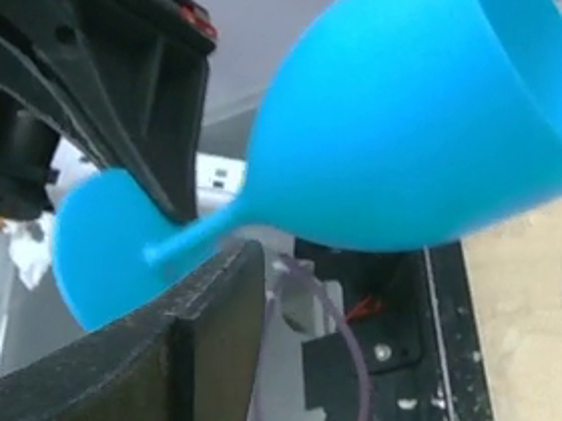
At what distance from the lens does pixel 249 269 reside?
13.7cm

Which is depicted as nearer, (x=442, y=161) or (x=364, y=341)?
(x=442, y=161)

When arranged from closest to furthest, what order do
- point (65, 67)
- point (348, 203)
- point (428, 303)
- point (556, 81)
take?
point (348, 203) → point (556, 81) → point (65, 67) → point (428, 303)

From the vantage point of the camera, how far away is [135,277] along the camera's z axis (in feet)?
0.929

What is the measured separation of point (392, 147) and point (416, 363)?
51.8 cm

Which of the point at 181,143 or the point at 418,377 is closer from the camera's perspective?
the point at 181,143

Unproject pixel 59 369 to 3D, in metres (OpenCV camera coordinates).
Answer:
(-0.024, 0.017, 0.092)

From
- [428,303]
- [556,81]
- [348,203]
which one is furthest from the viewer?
[428,303]

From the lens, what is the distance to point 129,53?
0.332 meters

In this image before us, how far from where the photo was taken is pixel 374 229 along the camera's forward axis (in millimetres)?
220

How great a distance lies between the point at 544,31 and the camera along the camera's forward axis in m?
0.236

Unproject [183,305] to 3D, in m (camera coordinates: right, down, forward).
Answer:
(-0.013, 0.013, 0.112)

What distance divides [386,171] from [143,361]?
118 mm

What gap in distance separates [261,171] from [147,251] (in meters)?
0.072

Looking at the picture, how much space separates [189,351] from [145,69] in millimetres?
240

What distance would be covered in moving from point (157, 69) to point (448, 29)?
6.95 inches

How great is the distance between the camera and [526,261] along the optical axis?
0.676 meters

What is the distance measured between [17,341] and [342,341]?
1.349 ft

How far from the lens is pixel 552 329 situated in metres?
0.635

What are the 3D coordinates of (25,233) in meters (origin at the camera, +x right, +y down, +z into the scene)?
(-0.303, 0.026, 1.016)

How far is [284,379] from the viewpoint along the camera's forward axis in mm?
744

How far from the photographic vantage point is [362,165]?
0.664 ft

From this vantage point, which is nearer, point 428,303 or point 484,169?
point 484,169
